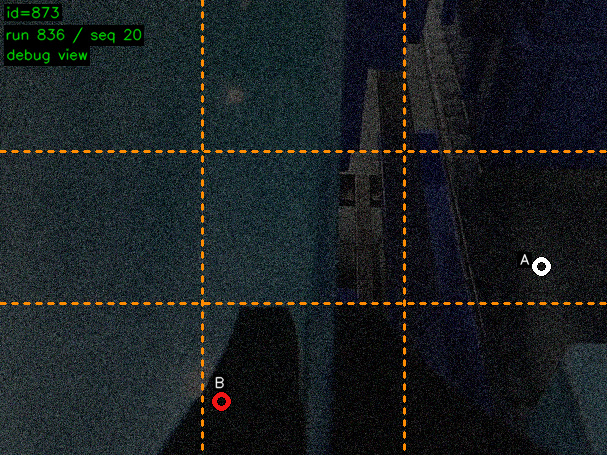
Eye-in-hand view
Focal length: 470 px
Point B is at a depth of 7.8 cm.
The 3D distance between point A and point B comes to 43.1 cm.
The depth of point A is 43.9 cm.
